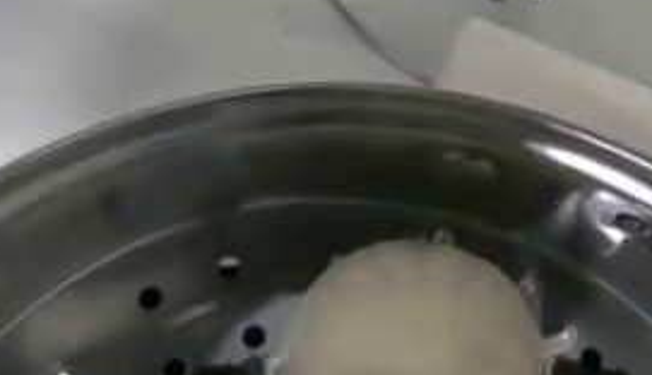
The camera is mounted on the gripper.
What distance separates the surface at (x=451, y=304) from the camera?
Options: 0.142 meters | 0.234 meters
0.234 meters
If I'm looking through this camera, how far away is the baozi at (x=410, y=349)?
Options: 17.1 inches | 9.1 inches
9.1 inches
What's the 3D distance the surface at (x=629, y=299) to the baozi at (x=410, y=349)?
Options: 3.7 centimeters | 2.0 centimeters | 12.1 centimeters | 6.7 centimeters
6.7 centimeters
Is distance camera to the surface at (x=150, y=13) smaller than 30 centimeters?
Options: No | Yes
No
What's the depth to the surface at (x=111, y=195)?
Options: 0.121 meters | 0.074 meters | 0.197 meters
0.197 meters
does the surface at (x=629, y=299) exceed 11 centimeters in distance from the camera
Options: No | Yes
Yes
